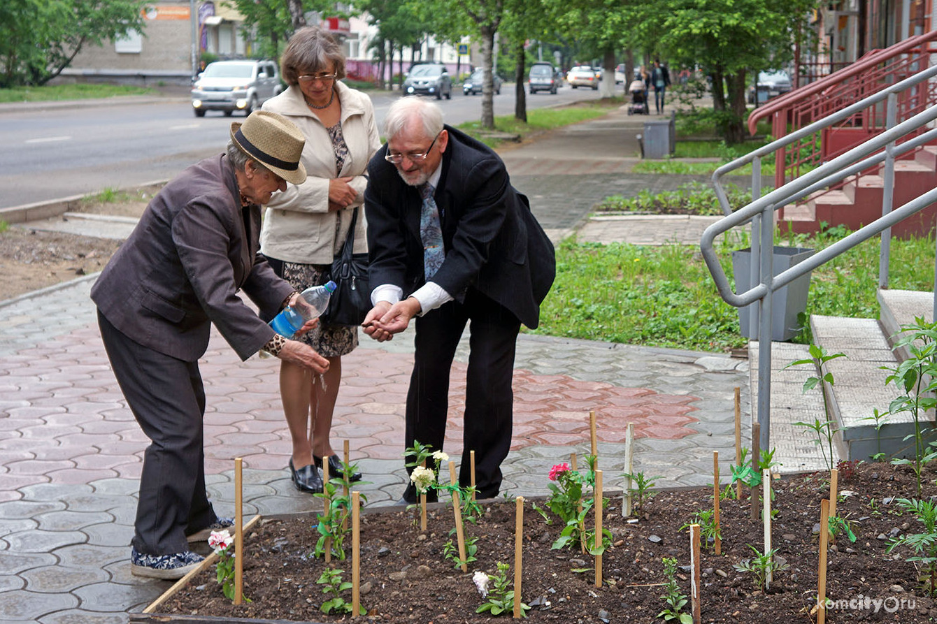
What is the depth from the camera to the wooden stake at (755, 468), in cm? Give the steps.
Edges: (756, 421), (754, 520)
Actual size across the view ~ 31.7 cm
Size in the image = sqrt((756 - 754)**2 + (520 - 421)**2) = 99 px
Focal length ~ 1040 px
Distance = focal length * actual size / size in the image = 1040 * 31.7 / 99 = 333.0 cm
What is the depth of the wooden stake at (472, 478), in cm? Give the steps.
Edges: (472, 450), (473, 501)
Actual size across the view ~ 17.9 cm
Size in the image = sqrt((473 - 472)**2 + (501 - 450)**2) = 51 px
Distance = focal length * actual size / size in the image = 1040 * 17.9 / 51 = 365.0 cm
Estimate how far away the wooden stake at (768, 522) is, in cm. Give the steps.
Edges: (766, 468), (768, 588)
Actual size across the view ~ 34.4 cm
Size in the image = sqrt((768 - 766)**2 + (588 - 468)**2) = 120 px
Distance = focal length * actual size / size in the image = 1040 * 34.4 / 120 = 298.1 cm
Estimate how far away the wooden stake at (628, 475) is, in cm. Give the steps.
Edges: (629, 422), (626, 517)
Actual size across the view ~ 32.1 cm
Size in the image = sqrt((629 - 626)**2 + (517 - 422)**2) = 95 px
Distance = focal length * actual size / size in the image = 1040 * 32.1 / 95 = 351.4 cm
